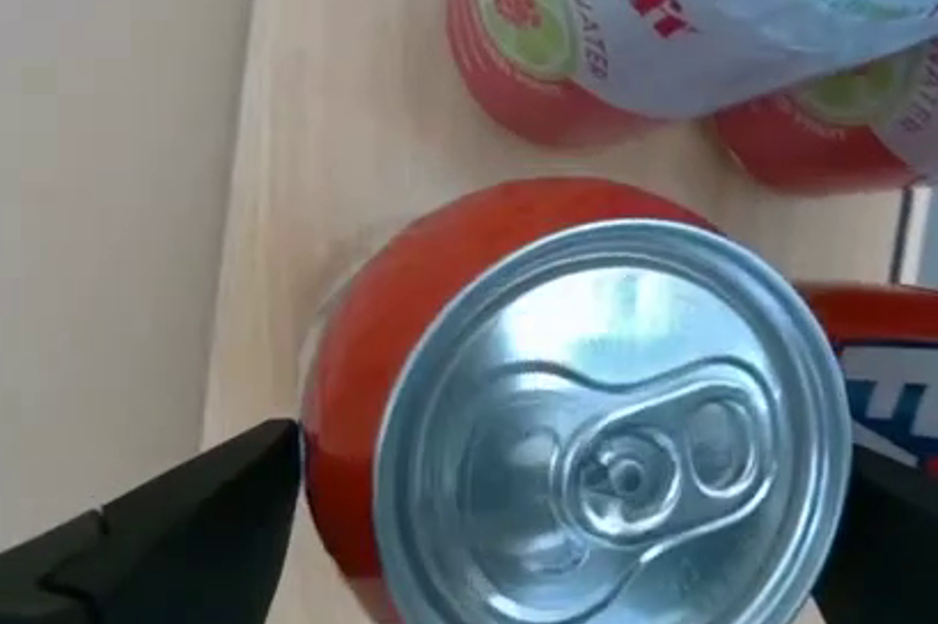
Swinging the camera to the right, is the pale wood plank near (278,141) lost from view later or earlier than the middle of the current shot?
earlier
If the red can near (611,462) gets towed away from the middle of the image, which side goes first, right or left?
right
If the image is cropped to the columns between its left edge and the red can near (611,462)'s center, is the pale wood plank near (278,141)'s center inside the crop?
yes
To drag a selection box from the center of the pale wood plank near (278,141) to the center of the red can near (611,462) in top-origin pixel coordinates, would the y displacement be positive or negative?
positive
